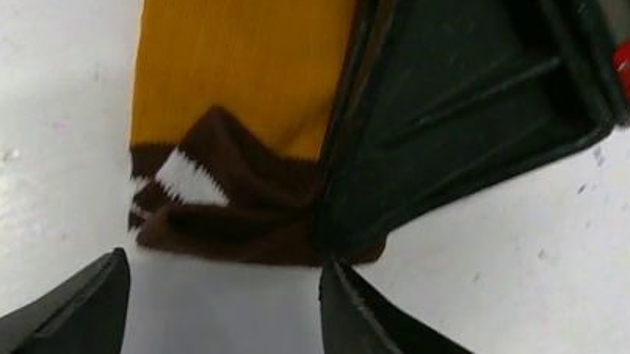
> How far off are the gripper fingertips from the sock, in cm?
Looks like 8.5 centimeters.
